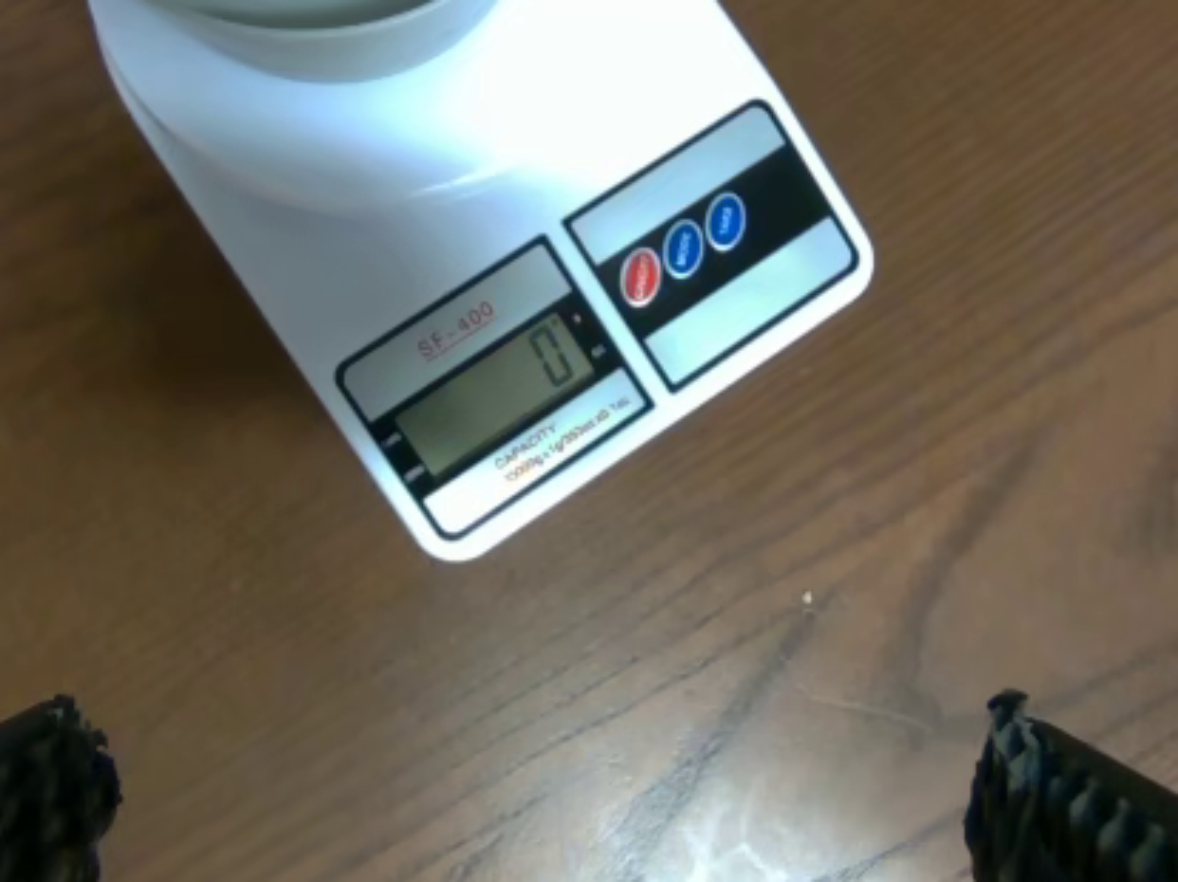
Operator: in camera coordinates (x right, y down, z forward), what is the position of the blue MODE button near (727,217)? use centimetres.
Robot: [4.9, -6.2, 25.5]
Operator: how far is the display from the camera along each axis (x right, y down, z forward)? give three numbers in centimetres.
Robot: [-0.3, -2.2, 24.8]
